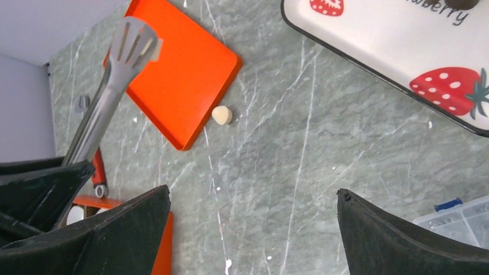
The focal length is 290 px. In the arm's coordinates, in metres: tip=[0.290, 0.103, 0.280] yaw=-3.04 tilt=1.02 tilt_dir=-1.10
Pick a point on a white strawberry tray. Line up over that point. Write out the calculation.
White strawberry tray: pixel (453, 55)
Spot straight below the gripper: (360, 180)
Offset right in the image ≈ 0.109 m
Offset up in the image ≈ 0.147 m
Image right, in the arm's axes = (cos(yaw), sin(yaw)) = (cos(-3.04), sin(-3.04)) = (-0.995, -0.101)
Image up, in the arm's axes = (-sin(yaw), cos(yaw)) = (0.101, -0.995)
Move = offset right × image right + offset up × image up = 0.109 × (-0.995, -0.101) + 0.147 × (0.101, -0.995) = (-0.094, -0.157) m
Goal = tip + move = (0.290, 0.103) + (-0.094, -0.157) = (0.196, -0.054) m
Length of the move = √((-0.094)² + (-0.157)²) = 0.183 m
Lined up before moving (within 0.02 m)? 0.183 ≥ 0.02, so no
